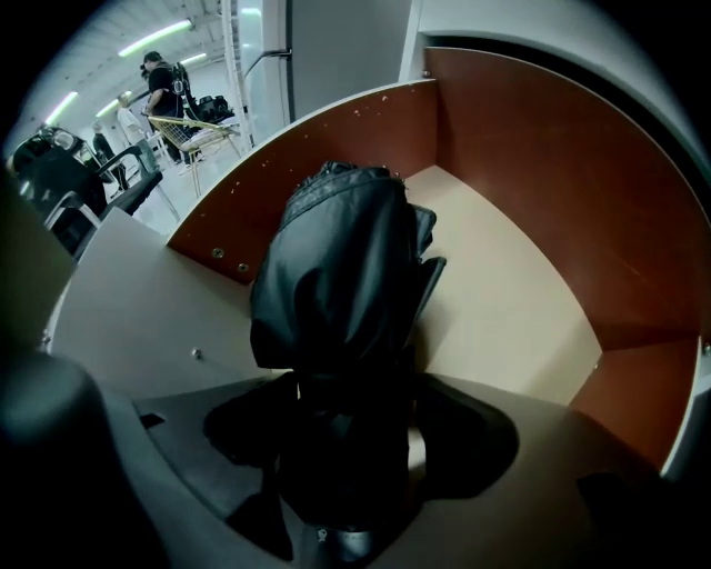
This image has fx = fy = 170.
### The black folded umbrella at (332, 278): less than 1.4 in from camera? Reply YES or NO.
NO.

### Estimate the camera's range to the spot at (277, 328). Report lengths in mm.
It's roughly 72 mm from the lens.

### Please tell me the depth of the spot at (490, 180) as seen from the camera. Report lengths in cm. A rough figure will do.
About 11 cm.

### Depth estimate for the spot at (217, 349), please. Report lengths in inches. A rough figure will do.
Close to 4 in.

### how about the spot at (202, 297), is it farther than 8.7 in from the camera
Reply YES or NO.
NO.

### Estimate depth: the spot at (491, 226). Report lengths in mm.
Maybe 121 mm.

